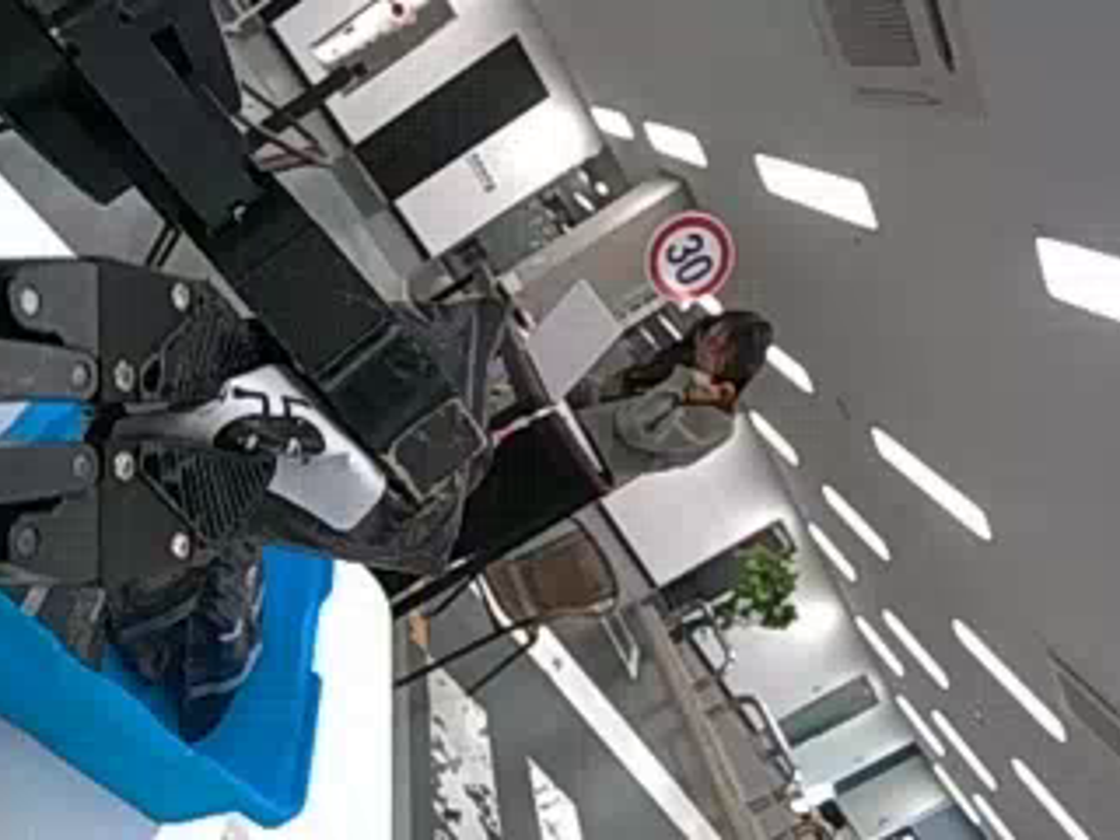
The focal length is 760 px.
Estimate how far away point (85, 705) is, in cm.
34.7
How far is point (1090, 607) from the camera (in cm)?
387.8
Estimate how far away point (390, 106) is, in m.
6.845
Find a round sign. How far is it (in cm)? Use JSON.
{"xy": [694, 253], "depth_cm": 365.6}
